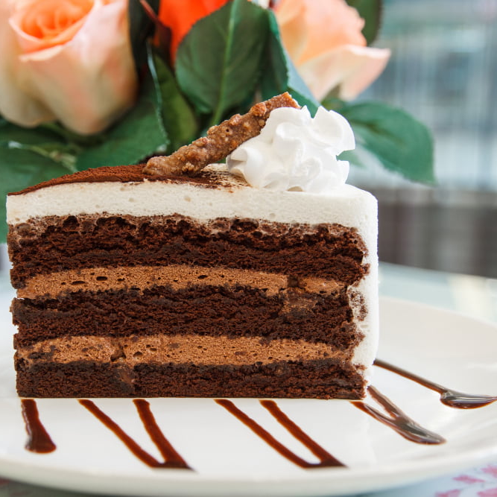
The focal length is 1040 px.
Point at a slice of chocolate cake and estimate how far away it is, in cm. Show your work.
Position in the image: (192, 285)
Edges: (13, 282), (374, 290)
Apparent span = sqrt((374 - 13)^2 + (290 - 282)^2) = 361 px
Actual span: about 10.5 cm
Depth = focal length * actual span / apparent span = 1040 * 10.5 / 361 = 30.2 cm
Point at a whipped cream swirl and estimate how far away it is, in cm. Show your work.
Position in the image: (296, 152)
Edges: (228, 167), (353, 138)
Apparent span = sqrt((353 - 228)^2 + (167 - 138)^2) = 128 px
Actual span: about 3.6 cm
Depth = focal length * actual span / apparent span = 1040 * 3.6 / 128 = 29.2 cm
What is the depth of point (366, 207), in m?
0.293
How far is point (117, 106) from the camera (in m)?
0.313
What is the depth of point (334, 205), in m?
0.292
